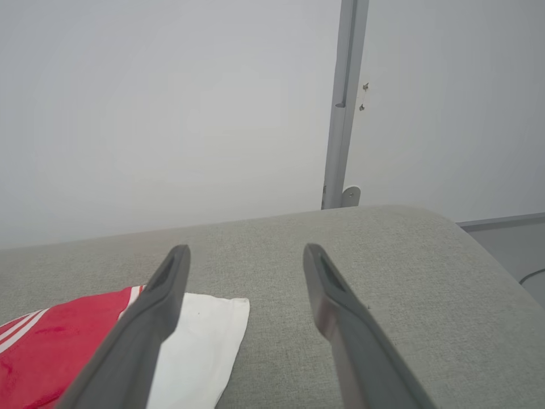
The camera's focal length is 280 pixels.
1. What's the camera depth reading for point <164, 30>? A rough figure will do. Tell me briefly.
Depth: 39 cm.
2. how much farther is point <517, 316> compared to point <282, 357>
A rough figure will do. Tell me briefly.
Close to 4 cm.
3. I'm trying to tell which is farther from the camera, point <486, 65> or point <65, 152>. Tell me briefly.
Point <486, 65> is the more distant one.
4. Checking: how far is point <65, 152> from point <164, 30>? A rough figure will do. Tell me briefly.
Close to 26 cm.
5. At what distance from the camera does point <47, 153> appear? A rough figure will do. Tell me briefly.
It's about 43 cm away.
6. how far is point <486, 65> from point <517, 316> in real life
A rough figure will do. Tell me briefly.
Around 52 cm, point to point.
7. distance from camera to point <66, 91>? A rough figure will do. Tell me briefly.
It's roughly 40 cm from the lens.
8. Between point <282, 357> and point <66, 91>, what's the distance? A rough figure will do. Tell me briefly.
48 cm
